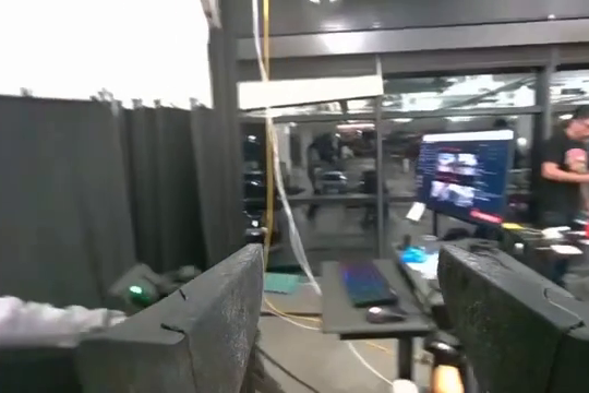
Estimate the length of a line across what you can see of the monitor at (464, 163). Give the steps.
Physical span ≈ 29.9 cm
Edges: (457, 217), (469, 132)
Span in the image = √((469 - 457)² + (217 - 132)²) = 86 px
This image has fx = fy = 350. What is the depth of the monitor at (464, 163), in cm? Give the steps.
Distance from the camera = focal length · physical span / span in the image = 350 · 29.9 / 86 = 121.7 cm
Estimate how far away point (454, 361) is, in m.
0.57
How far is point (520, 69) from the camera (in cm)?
325.6
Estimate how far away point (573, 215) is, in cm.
314.6
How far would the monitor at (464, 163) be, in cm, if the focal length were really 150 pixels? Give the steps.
Distance from the camera = focal length · physical span / span in the image = 150 · 29.9 / 86 = 52.2 cm
